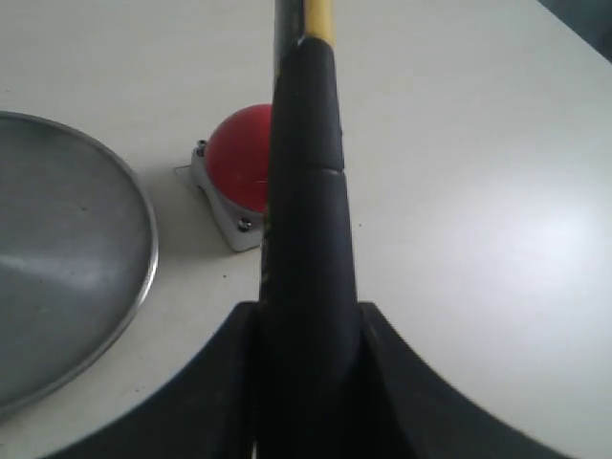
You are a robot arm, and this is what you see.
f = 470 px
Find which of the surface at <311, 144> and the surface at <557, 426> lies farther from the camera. The surface at <557, 426>
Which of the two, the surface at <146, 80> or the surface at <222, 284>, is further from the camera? The surface at <146, 80>
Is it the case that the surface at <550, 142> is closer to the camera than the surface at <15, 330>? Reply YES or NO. NO
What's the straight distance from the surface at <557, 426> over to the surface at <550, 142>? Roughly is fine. 320 mm
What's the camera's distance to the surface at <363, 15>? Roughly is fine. 569 mm
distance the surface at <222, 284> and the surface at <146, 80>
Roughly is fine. 197 mm
